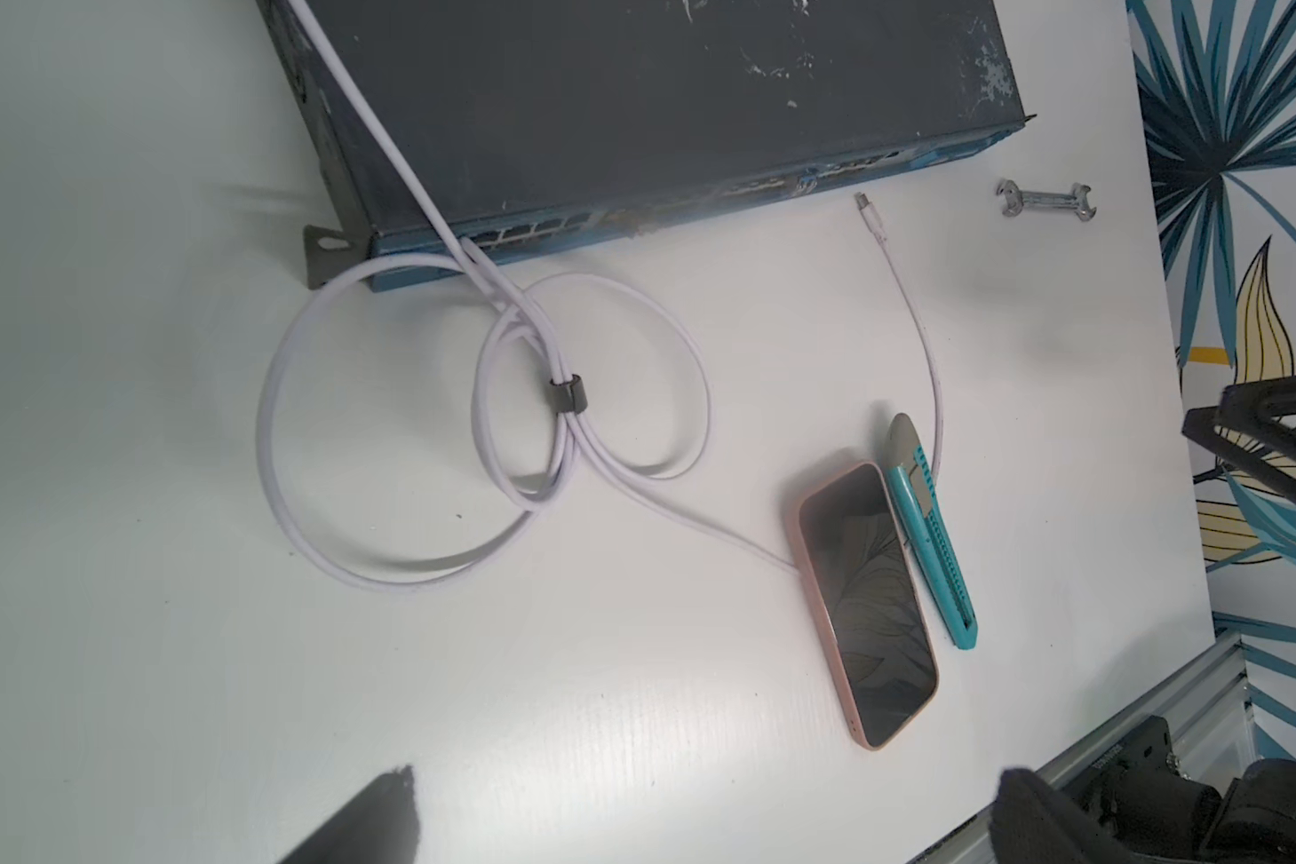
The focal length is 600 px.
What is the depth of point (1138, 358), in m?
0.583
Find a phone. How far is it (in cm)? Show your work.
Position in the image: (842, 527)
Edge pixels: (828, 481), (900, 728)
Apparent size = √((900 - 828)² + (728 - 481)²) = 257 px
True size ≈ 14.6 cm
Distance from the camera = focal length × true size / apparent size = 600 × 14.6 / 257 = 34.1 cm
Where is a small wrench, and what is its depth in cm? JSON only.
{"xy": [1020, 198], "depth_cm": 48.9}
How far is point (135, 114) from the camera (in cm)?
20.3
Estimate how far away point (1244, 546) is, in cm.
63.7
